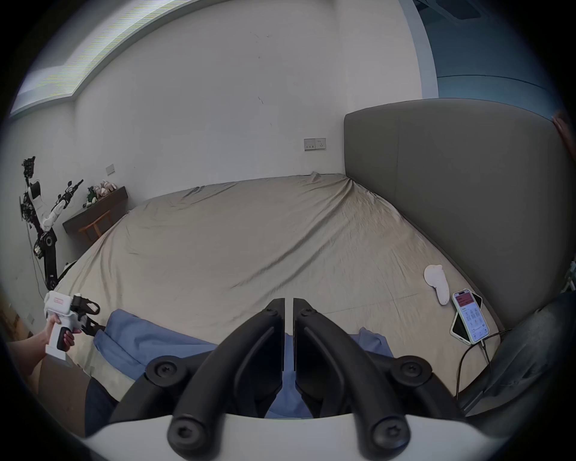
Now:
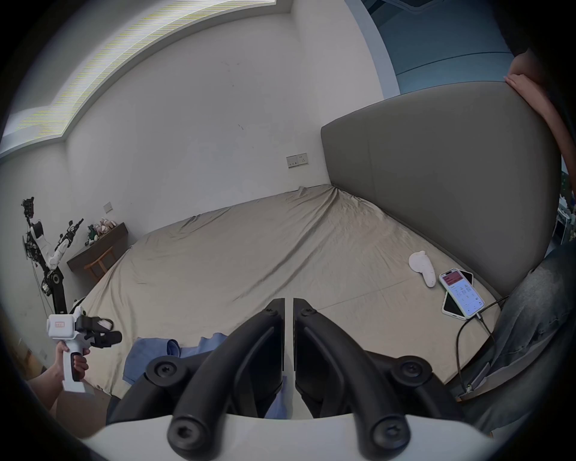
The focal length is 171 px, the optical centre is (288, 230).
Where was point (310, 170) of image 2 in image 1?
[327, 156]
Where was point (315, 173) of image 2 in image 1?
[331, 160]
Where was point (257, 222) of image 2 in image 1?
[265, 202]
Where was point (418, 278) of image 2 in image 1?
[432, 293]
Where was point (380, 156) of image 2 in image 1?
[408, 156]
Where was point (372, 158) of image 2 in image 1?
[399, 156]
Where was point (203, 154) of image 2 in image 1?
[217, 123]
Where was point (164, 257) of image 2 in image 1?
[161, 227]
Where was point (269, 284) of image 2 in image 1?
[274, 275]
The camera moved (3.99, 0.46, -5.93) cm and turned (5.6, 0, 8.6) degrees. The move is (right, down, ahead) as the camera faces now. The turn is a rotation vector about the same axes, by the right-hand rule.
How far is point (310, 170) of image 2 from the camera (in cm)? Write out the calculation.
In image 1: (327, 156)
Lens distortion: too large to triangulate
Depth by eye: about 140.9 cm
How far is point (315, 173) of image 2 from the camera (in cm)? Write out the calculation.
In image 1: (331, 160)
Lens distortion: small
Without the rotation = (331, 160) rotated by (-5.6, 0, -8.6) degrees = (320, 173)
Parallax in x = 320 - 315 = 5 px, too small to triangulate
Depth by eye: about 142.0 cm
